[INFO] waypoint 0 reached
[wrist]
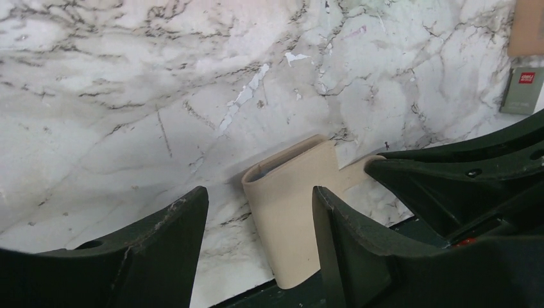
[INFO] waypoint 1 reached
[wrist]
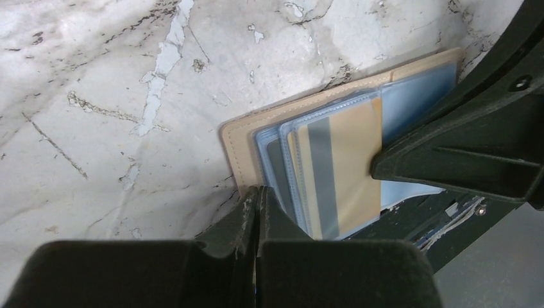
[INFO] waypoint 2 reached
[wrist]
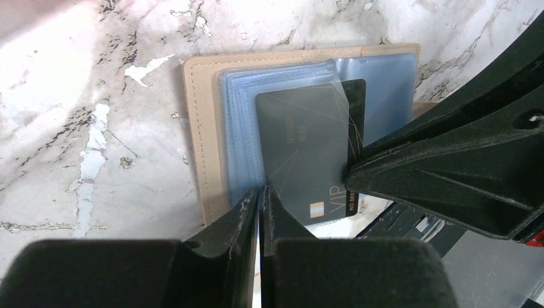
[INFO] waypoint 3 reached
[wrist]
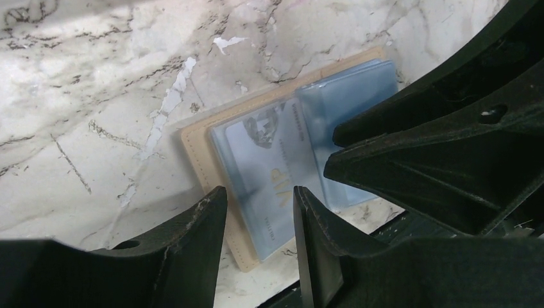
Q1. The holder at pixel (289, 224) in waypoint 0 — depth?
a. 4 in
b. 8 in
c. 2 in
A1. b. 8 in

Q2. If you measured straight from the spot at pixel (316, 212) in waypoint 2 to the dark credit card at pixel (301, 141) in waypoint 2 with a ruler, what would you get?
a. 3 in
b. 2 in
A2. b. 2 in

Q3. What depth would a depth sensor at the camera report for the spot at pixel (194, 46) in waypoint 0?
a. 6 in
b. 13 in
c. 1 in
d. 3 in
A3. a. 6 in

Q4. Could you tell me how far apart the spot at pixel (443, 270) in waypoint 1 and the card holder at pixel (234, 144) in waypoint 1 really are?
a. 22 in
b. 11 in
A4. b. 11 in

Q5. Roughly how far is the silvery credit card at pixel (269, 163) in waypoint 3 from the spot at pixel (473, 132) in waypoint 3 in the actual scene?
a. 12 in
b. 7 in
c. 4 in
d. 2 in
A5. c. 4 in

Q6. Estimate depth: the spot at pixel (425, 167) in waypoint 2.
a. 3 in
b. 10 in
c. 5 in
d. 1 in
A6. c. 5 in

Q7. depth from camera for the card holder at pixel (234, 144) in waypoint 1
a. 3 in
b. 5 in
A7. b. 5 in

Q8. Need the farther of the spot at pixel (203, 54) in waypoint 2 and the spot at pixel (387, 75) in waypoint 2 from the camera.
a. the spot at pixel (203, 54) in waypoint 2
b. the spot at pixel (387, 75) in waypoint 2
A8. b. the spot at pixel (387, 75) in waypoint 2

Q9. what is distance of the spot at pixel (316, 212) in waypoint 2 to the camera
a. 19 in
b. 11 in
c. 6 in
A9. c. 6 in

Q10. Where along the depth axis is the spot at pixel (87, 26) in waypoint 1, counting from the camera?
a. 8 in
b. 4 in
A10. b. 4 in

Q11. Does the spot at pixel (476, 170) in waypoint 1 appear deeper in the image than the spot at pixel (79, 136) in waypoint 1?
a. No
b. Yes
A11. b. Yes

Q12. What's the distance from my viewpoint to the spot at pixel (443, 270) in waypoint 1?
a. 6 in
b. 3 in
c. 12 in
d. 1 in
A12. c. 12 in

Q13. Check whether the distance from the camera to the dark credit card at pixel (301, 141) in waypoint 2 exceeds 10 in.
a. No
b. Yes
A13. a. No

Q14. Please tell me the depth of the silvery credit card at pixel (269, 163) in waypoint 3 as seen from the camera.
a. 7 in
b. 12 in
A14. a. 7 in

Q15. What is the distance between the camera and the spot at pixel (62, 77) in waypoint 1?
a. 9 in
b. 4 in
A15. b. 4 in

